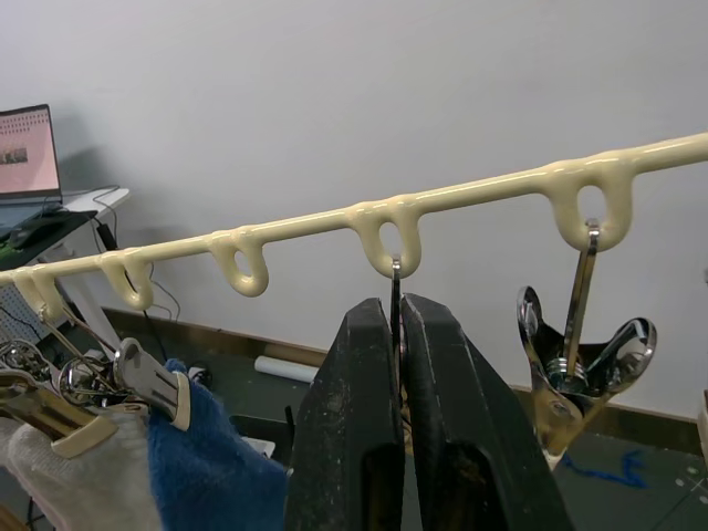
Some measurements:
Checking: how far is the point at [352, 341] from my camera right now? (Unit: centimeters)
=> approx. 7.7 cm
what is distance of the point at [9, 149] to the camera
(Unit: centimeters)
=> approx. 100.7 cm
What depth would a depth sensor at the camera report for the point at [128, 342]? (Unit: centimeters)
=> approx. 16.4 cm
Let me know how far beyond the point at [340, 366] the point at [35, 137] sits along the viewing direction. (Unit: centimeters)
=> approx. 92.0 cm
